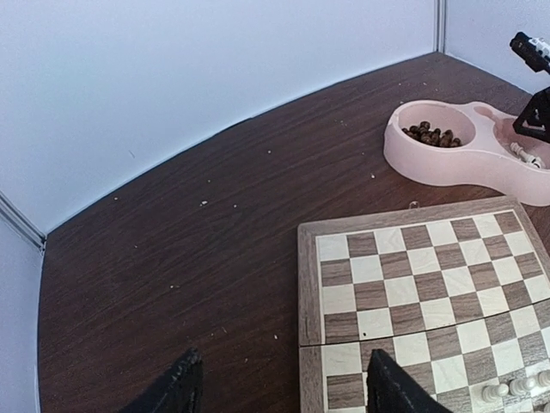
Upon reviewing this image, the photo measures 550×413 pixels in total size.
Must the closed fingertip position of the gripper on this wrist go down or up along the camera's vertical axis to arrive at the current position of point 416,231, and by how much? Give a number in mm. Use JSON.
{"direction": "up", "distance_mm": 35}

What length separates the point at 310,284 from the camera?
0.924 feet

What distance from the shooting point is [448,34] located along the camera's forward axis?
65.0cm

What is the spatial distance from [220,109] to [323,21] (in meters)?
0.296

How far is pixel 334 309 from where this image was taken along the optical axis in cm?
25.9

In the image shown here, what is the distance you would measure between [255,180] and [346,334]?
27.3 centimetres

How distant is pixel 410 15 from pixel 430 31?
10.9cm

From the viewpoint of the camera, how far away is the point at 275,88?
580mm

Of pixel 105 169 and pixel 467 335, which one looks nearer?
pixel 467 335

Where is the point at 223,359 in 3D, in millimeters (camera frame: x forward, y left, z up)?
(271, 61, -149)

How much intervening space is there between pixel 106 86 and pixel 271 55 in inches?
12.90

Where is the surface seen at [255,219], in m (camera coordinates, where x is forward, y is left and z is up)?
(0.387, 0.036, -0.006)

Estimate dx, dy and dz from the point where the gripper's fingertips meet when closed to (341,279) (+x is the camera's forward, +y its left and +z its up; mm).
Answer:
(185, -57, -10)

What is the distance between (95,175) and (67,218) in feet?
0.393

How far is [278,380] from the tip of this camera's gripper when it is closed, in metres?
0.187

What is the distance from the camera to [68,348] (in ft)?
0.998

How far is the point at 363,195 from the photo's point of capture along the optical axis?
1.230 feet

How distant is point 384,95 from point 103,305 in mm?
621

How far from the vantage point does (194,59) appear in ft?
1.540

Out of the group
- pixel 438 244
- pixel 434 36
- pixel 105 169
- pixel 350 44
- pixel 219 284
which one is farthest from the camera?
pixel 434 36

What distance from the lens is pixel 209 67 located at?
49.2cm

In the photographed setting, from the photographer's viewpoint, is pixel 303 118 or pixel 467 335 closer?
pixel 467 335

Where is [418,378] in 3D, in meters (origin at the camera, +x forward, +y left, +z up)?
(0.199, -0.114, -0.137)

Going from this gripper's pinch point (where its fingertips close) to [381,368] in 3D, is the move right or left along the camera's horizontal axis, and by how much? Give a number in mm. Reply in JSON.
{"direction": "right", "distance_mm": 30}

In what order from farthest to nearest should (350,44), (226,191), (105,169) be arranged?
(350,44), (105,169), (226,191)

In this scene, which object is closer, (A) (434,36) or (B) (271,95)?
(B) (271,95)

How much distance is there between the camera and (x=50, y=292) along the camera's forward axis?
14.97 inches
